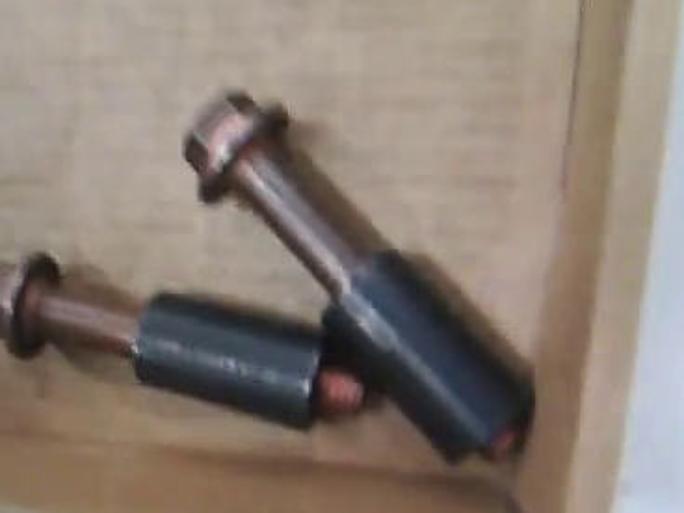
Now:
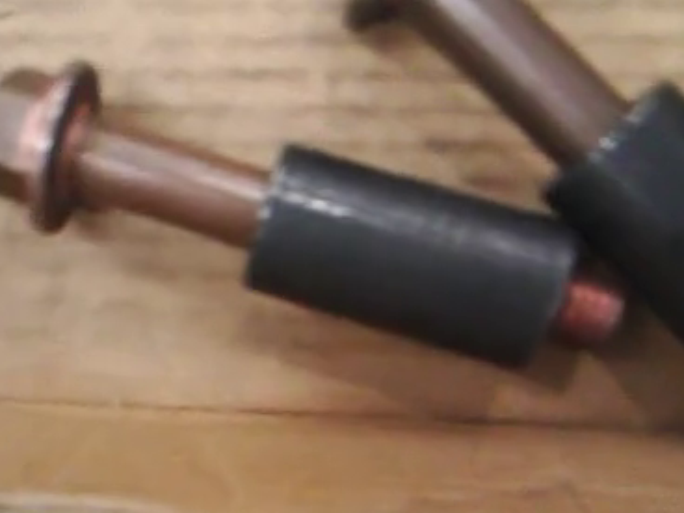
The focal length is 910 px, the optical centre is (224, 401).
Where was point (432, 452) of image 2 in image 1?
[248, 485]
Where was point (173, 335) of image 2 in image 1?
[113, 397]
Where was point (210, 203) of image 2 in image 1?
[113, 325]
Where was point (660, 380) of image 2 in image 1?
[424, 440]
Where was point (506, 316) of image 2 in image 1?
[284, 402]
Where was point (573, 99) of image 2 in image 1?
[334, 260]
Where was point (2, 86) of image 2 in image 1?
out of view
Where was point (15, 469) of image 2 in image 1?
out of view
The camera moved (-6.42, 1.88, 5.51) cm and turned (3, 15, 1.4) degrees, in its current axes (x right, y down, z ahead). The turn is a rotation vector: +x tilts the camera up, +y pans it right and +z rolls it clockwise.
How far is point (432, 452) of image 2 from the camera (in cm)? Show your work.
Same point in image 1: (248, 485)
Lens distortion: small
Corrected for the turn = (248, 485) rotated by (-3, -15, -1.4) degrees = (8, 539)
Parallax in x = 8 − 432 = -424 px
Pixels from centre = 8 − 224 = -216 px
Depth = (focal length × move right − pixels from centre × move ahead) ÷ parallax = (910 × (-6.42) − (-216) × 5.51) ÷ (-424) = (-5842.2 − (-1190.16)) ÷ (-424) = -4652.04 ÷ (-424) = 11.0 cm
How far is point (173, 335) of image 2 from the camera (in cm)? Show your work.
Same point in image 1: (113, 397)
Lens distortion: small
Corrected for the turn = (113, 397) rotated by (-3, -15, -1.4) degrees = (-143, 452)
Parallax in x = -143 − 173 = -316 px
Pixels from centre = -143 − 224 = -367 px
Depth = (focal length × move right − pixels from centre × move ahead) ÷ parallax = (910 × (-6.42) − (-367) × 5.51) ÷ (-316) = (-5842.2 − (-2022.17)) ÷ (-316) = -3820.03 ÷ (-316) = 12.1 cm
